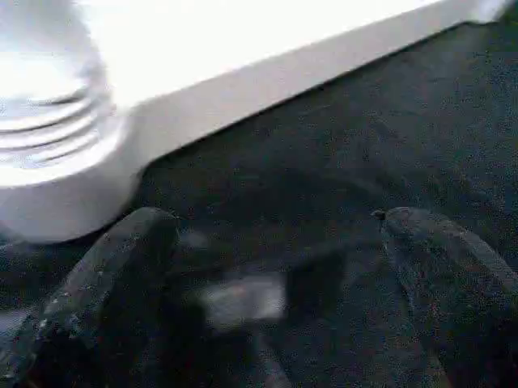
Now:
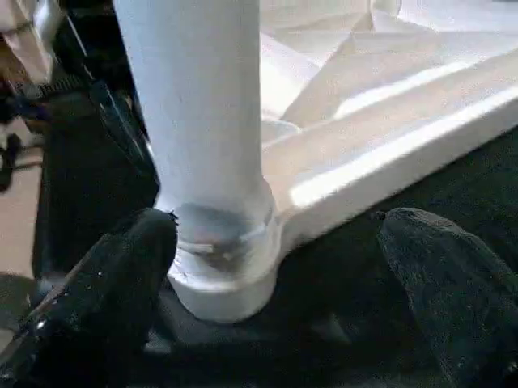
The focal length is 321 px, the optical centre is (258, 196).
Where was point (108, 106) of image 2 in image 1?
out of view
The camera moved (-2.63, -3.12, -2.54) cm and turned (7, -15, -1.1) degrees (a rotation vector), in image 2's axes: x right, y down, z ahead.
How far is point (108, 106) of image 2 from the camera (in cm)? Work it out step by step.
Same point in image 1: out of view, so can't triangulate
Depth ≈ 20.9 cm
